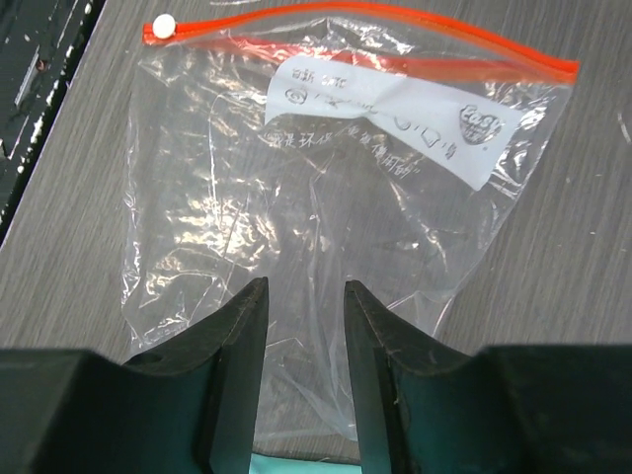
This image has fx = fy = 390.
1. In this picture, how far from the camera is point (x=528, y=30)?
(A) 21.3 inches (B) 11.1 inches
(B)
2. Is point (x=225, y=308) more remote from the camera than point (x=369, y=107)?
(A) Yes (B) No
(B)
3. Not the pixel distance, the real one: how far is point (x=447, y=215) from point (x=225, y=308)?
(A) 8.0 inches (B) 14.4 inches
(A)
